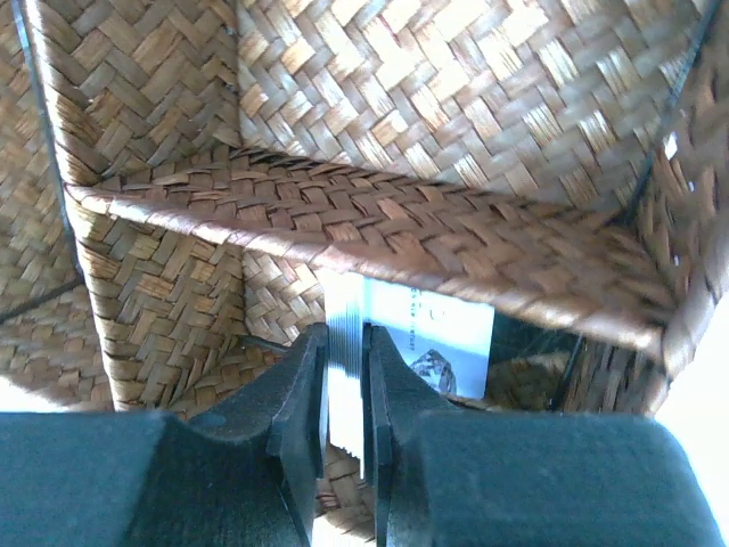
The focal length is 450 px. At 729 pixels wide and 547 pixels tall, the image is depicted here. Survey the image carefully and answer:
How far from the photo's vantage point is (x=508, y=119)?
145mm

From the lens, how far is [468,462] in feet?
0.101

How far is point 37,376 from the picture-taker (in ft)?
0.622

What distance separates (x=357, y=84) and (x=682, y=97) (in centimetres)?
10.0

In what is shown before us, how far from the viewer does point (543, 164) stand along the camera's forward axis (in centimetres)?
14.8

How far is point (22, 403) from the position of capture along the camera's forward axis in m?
0.186

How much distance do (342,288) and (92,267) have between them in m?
0.096

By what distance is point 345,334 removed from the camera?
0.133 metres

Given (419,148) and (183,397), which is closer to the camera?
(419,148)

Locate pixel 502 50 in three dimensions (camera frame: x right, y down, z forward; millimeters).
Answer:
(42, -71, 137)

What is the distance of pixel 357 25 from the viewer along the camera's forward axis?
149mm

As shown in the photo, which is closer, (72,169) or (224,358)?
(72,169)

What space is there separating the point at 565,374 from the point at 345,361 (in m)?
0.098

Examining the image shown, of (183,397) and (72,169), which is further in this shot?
(183,397)

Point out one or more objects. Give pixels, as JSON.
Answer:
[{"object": "basket divider", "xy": [377, 222]}]

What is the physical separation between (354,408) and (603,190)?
0.107 m

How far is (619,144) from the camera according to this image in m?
0.138

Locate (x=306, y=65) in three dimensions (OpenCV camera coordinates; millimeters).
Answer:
(-22, -77, 161)
